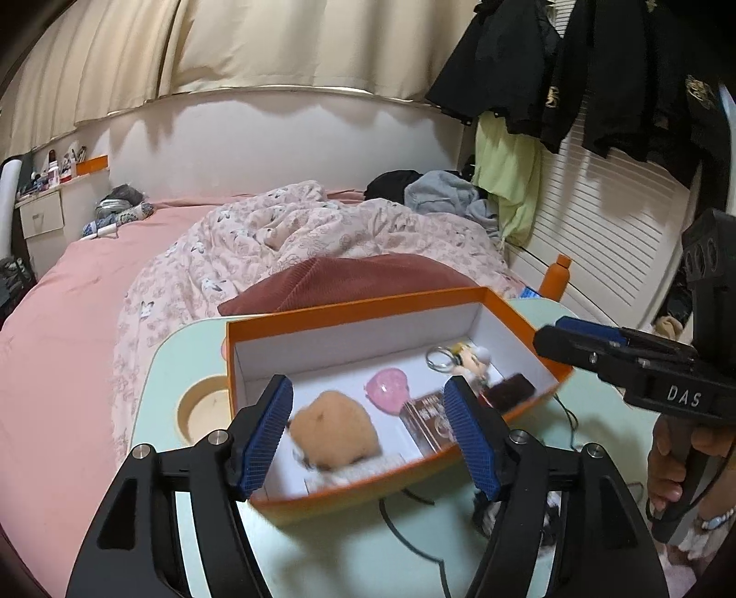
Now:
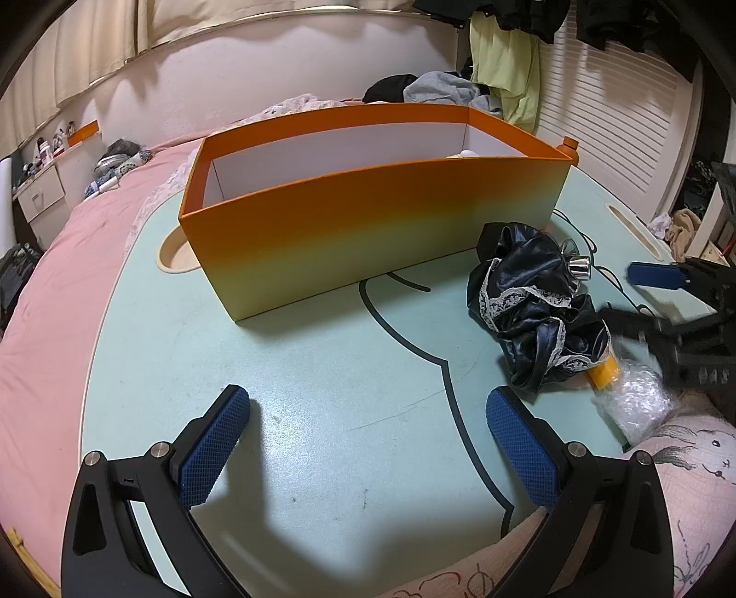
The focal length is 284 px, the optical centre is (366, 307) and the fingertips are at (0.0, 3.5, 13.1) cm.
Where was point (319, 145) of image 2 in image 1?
[333, 336]
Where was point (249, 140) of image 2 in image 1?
[271, 329]
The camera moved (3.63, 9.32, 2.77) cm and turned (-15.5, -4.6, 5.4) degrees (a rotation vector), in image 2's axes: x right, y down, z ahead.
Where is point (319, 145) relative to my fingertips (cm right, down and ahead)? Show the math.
Match in image 1: (333, 336)
Lens distortion: too large to triangulate
Estimated depth ≈ 19.9 cm
Right of the camera ≈ -3.7 cm
Down from the camera ≈ -13.1 cm
From the fingertips = (right, down, depth) − fingertips = (-3.7, -13.1, 19.9) − (0.0, 3.5, 13.1) = (-3.7, -16.6, 6.8) cm
Would the fingertips close on that exact spot? no
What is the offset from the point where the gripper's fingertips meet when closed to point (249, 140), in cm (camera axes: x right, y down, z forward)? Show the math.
Match in image 1: (271, 329)
Lens distortion: too large to triangulate
Estimated depth ≈ 17.4 cm
Right of the camera ≈ -8.8 cm
Down from the camera ≈ -12.6 cm
From the fingertips = (right, down, depth) − fingertips = (-8.8, -12.6, 17.4) − (0.0, 3.5, 13.1) = (-8.8, -16.1, 4.3) cm
Would the fingertips close on that exact spot? no
